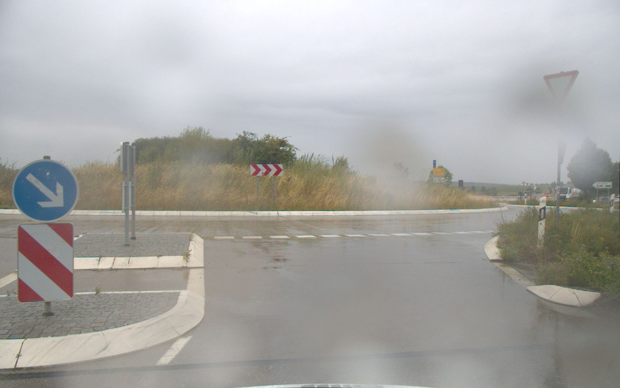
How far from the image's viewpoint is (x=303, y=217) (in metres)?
21.6

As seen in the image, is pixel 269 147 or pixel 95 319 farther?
pixel 269 147

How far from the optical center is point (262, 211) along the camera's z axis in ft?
69.9

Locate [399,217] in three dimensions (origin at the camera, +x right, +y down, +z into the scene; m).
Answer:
(3.89, 1.19, 24.11)

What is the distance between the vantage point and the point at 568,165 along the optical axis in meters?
56.4

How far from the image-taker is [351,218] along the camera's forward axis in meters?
22.6

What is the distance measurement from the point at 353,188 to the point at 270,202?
6173 millimetres

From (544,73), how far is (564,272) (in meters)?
5.29

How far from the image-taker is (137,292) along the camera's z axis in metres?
6.55

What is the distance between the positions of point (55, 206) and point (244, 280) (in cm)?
352

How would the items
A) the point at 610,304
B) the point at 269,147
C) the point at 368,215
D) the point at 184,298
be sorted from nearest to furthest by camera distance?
1. the point at 184,298
2. the point at 610,304
3. the point at 368,215
4. the point at 269,147

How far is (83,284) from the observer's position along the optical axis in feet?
17.5

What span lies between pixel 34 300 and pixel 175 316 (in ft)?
4.52

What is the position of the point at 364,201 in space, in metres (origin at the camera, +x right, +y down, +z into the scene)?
(2.43, 0.51, 25.64)

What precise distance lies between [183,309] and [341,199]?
61.2 ft

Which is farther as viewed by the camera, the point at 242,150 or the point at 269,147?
the point at 269,147

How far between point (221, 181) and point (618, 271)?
19.4 meters

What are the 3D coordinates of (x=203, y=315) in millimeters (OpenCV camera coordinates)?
(-1264, 1336, 5886)

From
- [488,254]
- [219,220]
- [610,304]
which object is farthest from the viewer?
[219,220]

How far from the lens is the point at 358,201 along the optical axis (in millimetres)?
25202

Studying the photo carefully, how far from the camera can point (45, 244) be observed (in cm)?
523

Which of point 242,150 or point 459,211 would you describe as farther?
point 242,150

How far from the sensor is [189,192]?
2440 cm
